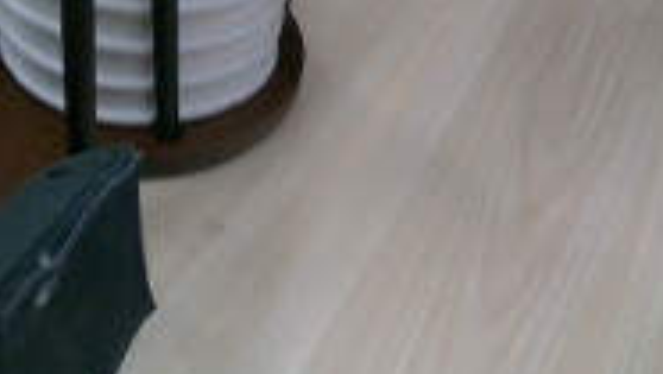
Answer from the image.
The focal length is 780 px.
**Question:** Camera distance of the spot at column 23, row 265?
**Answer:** 7.1 cm

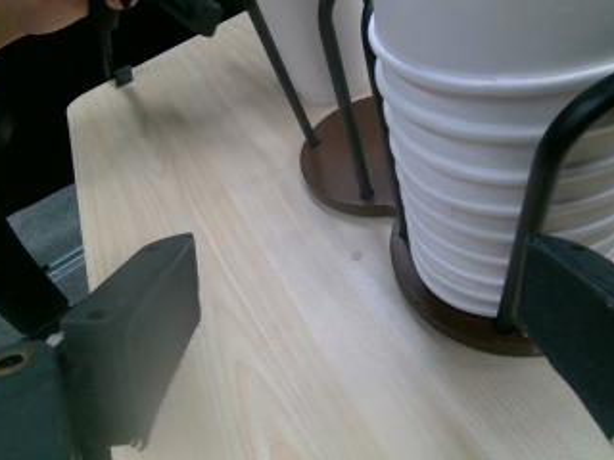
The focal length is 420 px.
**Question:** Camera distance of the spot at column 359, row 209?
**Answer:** 23.9 cm

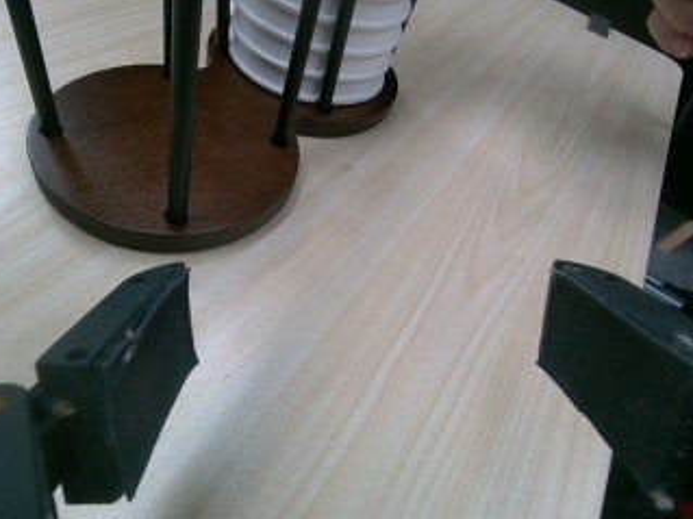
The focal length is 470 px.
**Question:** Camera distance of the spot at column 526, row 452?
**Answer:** 16.6 cm

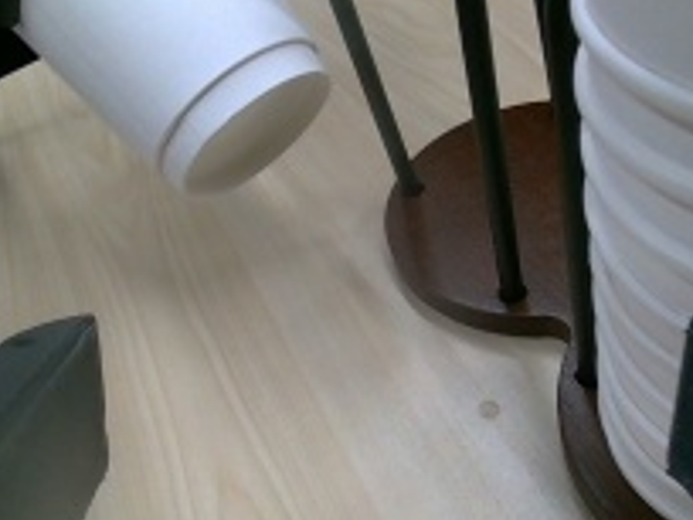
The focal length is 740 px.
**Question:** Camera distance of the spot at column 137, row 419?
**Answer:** 24.7 cm

